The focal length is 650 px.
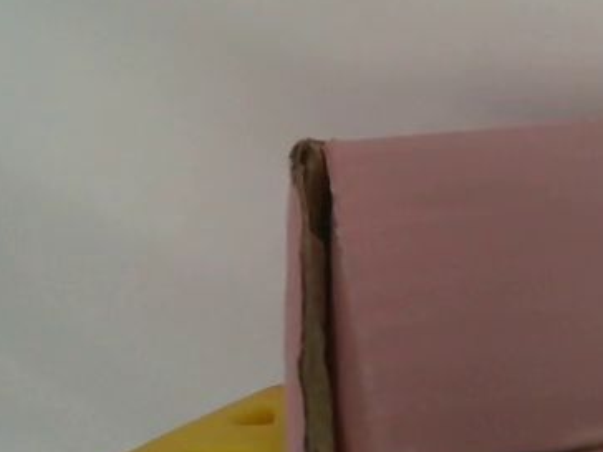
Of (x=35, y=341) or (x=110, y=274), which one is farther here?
(x=35, y=341)

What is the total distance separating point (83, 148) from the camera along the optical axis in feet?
0.729

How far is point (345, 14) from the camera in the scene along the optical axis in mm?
153

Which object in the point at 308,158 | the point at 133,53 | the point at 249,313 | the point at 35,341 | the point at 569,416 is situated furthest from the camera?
the point at 35,341

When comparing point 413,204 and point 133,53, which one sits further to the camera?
point 133,53

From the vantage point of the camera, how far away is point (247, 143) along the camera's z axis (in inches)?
7.47

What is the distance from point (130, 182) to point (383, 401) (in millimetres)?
183

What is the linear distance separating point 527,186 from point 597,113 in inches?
3.29

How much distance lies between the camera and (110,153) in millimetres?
218

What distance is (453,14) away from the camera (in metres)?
0.142

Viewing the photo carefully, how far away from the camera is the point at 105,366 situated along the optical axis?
0.962 ft

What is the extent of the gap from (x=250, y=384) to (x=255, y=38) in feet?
0.455

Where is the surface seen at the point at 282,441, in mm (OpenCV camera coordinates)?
(-2, 24, 74)

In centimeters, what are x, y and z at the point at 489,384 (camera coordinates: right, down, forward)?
(1.6, 1.3, 5.5)

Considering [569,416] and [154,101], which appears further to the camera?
[154,101]

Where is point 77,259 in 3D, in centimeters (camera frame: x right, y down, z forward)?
(-8.8, 1.3, 25.9)

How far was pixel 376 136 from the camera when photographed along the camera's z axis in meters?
0.169

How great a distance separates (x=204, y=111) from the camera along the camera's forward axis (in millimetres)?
190

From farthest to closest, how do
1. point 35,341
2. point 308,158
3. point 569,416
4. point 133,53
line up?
point 35,341 → point 133,53 → point 308,158 → point 569,416

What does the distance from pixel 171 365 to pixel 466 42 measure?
0.602ft

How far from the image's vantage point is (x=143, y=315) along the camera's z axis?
10.23 inches

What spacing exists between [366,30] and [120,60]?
8.1 centimetres
